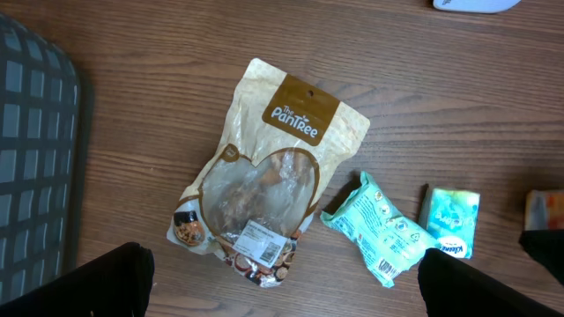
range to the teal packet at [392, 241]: 0.310m
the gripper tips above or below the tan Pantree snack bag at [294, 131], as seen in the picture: Below
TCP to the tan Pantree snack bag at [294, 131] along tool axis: 0.216m
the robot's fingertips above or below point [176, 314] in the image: Above
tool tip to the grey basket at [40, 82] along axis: 0.181m
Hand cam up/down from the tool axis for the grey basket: Up
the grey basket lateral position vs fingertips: Left: 0.213m
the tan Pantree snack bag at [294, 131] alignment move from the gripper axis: Right: 0.013m; down: 0.036m
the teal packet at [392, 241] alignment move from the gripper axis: Right: 0.120m; down: 0.145m
